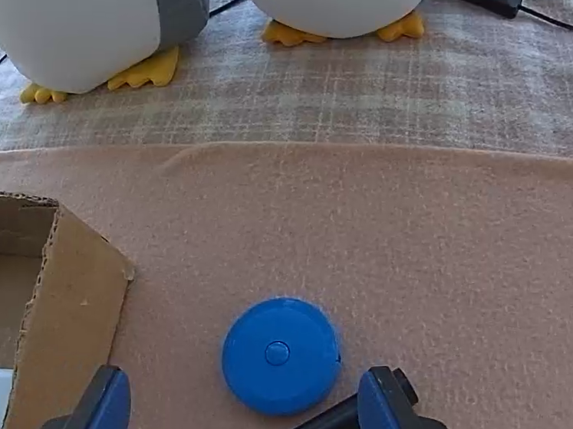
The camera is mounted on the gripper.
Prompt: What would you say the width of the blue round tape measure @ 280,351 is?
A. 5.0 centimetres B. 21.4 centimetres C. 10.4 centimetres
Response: A.

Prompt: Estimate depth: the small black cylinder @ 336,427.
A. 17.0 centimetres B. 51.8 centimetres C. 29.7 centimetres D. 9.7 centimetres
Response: A.

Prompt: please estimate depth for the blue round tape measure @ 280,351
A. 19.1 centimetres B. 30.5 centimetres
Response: A.

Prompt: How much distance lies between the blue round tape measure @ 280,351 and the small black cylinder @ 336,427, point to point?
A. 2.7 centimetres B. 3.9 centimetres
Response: B.

